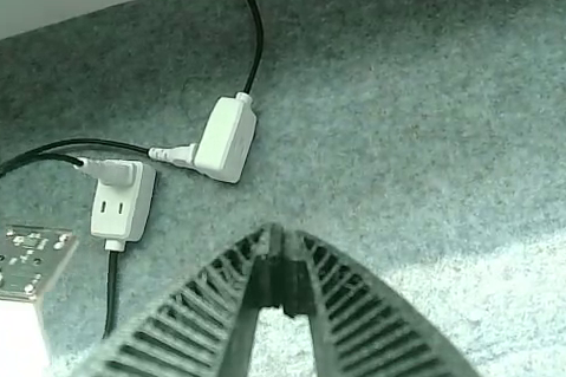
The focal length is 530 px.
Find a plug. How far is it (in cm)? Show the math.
Pixel: (121, 202)
Edge pixels: (116, 249), (128, 160)
Apparent size = √((128 − 116)² + (249 − 160)²) = 90 px
True size ≈ 5.6 cm
Distance from the camera = focal length × true size ÷ apparent size = 530 × 5.6 ÷ 90 = 33.0 cm
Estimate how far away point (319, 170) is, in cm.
33.7
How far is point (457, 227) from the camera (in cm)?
31.1
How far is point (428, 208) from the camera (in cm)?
31.7
